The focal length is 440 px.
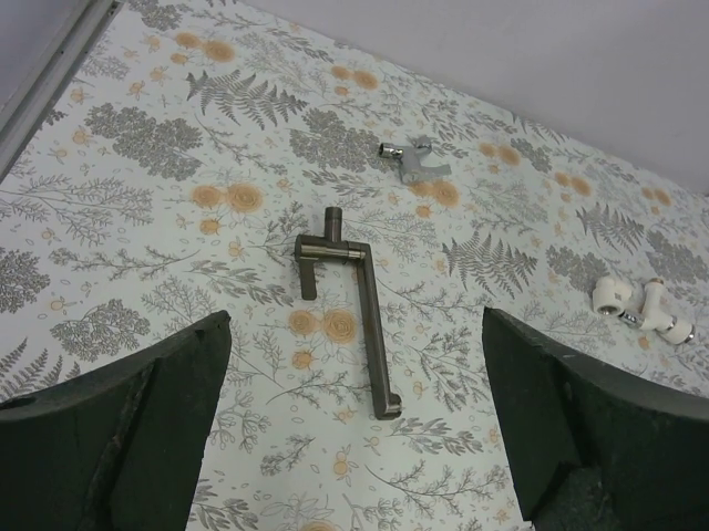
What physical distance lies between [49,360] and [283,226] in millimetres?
252

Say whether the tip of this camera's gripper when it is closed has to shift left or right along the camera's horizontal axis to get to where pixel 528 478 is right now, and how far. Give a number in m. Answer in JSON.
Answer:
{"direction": "right", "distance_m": 0.044}

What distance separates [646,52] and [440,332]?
0.56 m

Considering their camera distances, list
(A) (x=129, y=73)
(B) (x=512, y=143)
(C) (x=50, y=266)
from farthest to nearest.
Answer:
(B) (x=512, y=143)
(A) (x=129, y=73)
(C) (x=50, y=266)

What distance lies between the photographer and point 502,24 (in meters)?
0.65

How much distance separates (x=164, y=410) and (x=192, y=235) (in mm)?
377

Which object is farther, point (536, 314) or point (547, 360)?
point (536, 314)

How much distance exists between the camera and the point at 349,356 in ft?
1.48

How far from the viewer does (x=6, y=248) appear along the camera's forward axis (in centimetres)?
38.3

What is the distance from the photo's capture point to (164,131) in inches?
19.52

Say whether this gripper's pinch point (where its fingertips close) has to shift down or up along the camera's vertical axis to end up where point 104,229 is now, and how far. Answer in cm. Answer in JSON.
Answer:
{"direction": "up", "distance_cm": 5.6}

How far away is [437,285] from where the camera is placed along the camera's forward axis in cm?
53.5

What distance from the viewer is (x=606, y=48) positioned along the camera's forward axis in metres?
0.66

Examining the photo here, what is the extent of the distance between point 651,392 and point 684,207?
3.151 feet

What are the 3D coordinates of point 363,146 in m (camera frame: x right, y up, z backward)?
(0.004, 0.166, -0.598)

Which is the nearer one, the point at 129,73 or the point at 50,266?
the point at 50,266

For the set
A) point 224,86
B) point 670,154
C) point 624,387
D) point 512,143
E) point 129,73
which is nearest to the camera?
point 624,387

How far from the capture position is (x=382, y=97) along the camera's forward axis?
2.163ft

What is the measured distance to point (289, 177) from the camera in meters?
0.53

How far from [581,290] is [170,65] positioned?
2.075 feet

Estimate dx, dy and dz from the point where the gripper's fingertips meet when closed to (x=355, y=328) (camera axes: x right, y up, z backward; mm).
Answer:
(-5, -47, -320)

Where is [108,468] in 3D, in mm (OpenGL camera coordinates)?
(-48, -38, -81)

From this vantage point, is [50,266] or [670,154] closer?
[50,266]

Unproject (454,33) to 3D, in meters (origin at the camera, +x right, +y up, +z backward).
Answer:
(0.144, 0.359, -0.663)

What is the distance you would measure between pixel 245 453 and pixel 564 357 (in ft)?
1.14

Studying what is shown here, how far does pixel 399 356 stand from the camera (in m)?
0.47

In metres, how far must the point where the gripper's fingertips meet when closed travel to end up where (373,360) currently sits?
0.30
